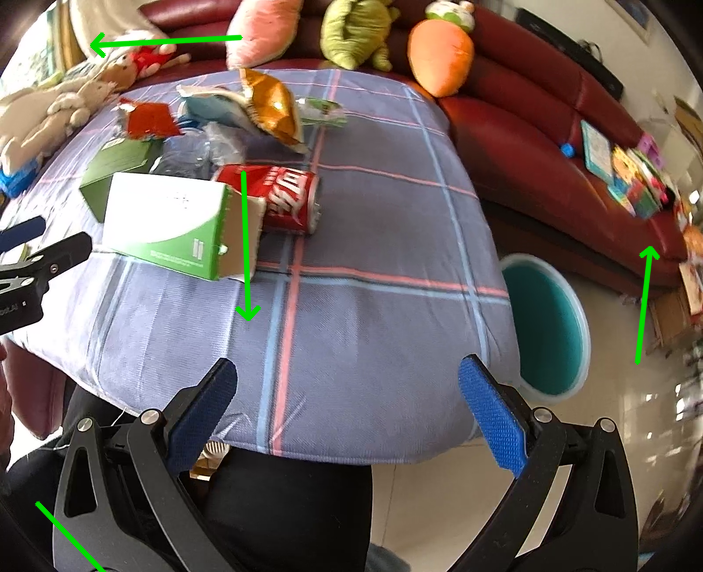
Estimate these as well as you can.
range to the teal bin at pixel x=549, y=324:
15.3 in
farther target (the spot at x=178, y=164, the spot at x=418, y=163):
the spot at x=418, y=163
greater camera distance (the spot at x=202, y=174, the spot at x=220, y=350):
the spot at x=202, y=174
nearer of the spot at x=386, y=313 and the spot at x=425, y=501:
the spot at x=386, y=313
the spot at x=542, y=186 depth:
22.4 in
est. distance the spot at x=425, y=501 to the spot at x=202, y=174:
31.4 in
